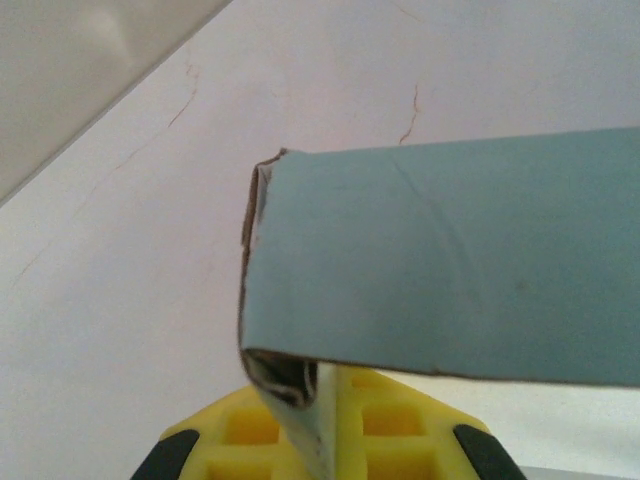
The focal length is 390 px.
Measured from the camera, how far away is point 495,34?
26.0 cm

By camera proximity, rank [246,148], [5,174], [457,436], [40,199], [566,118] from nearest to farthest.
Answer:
[457,436] → [566,118] → [246,148] → [40,199] → [5,174]

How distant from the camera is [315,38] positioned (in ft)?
0.991

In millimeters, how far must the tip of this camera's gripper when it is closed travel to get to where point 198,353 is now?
120

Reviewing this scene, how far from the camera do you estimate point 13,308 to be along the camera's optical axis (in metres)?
0.236

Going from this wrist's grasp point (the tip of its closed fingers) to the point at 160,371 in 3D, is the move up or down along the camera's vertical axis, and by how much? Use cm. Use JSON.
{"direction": "down", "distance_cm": 3.1}

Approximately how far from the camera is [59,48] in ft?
0.985

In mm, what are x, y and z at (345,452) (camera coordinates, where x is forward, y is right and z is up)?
(57, 4, -31)

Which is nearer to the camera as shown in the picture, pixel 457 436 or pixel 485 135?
pixel 457 436

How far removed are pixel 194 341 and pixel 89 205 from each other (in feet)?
0.453

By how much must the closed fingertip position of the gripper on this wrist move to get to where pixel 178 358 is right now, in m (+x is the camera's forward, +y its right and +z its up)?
(0.102, -0.072, -0.025)

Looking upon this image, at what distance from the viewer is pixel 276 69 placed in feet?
0.964

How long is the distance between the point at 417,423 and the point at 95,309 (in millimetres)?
212

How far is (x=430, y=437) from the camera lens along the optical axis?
0.060 m

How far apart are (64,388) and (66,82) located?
0.243m

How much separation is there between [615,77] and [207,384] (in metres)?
0.275

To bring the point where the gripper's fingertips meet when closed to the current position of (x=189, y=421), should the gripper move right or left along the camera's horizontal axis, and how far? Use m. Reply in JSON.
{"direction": "left", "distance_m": 0.024}

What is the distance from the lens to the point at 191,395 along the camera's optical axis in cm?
18.4

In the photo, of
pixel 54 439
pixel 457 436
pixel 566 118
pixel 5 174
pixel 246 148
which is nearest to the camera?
pixel 457 436

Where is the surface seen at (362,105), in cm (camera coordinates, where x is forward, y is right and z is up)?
(25.5, 2.7, 8.7)

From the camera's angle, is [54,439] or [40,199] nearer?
[54,439]

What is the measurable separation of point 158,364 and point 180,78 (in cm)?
23.0

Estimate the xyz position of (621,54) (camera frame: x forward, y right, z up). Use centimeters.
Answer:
(22.7, 17.6, 10.8)

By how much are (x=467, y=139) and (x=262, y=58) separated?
17.5cm

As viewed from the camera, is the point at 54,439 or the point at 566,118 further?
the point at 566,118

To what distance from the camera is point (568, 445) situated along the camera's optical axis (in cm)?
14.3

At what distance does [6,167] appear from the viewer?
306mm
